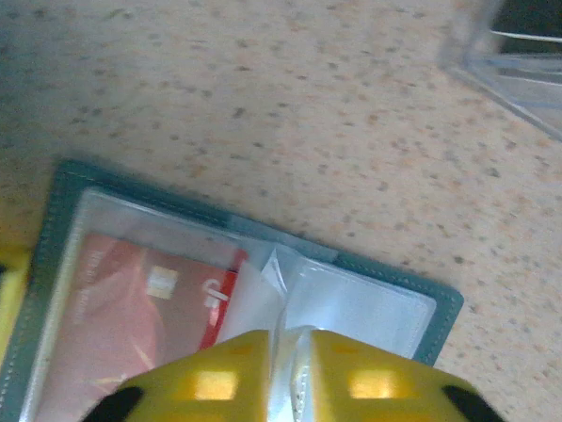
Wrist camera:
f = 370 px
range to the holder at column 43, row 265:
12.8 cm.
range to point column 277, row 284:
13.8 cm.
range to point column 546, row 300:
15.8 cm.
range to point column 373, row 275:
14.4 cm.
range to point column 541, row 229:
15.0 cm.
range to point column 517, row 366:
16.5 cm.
